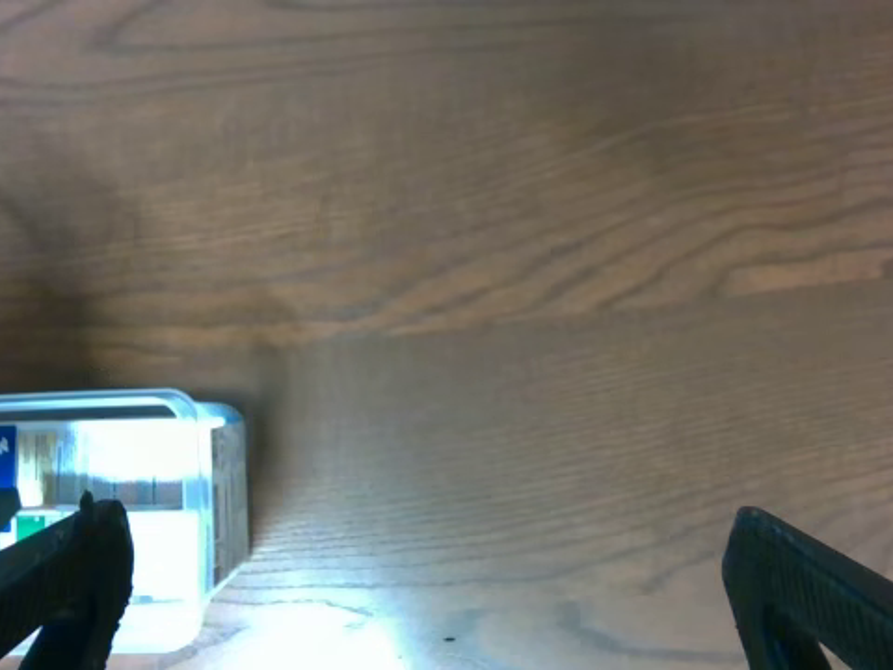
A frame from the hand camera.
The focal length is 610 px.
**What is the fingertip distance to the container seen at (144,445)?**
33.6 centimeters

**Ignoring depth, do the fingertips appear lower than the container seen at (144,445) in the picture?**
yes

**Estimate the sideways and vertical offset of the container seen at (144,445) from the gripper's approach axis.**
17.9 centimeters to the left / 15.1 centimeters down

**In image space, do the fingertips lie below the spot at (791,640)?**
no

